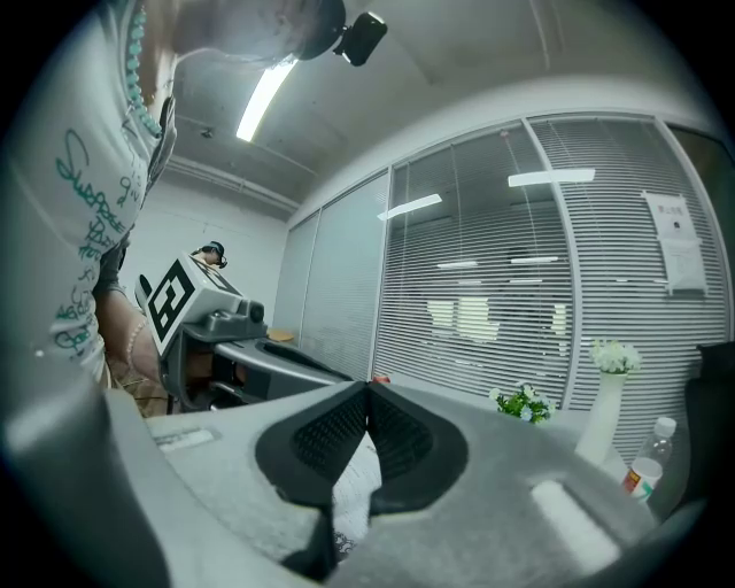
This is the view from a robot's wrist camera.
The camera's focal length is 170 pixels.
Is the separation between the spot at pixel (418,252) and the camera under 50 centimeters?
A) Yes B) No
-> B
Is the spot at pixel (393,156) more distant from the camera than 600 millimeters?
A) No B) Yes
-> B
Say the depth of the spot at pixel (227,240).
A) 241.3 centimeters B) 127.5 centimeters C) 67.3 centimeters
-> A
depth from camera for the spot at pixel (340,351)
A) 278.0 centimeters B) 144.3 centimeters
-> B
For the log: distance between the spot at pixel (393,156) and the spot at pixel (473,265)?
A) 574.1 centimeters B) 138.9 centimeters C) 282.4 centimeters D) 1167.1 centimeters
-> B
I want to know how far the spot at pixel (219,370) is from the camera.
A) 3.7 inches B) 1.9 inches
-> A
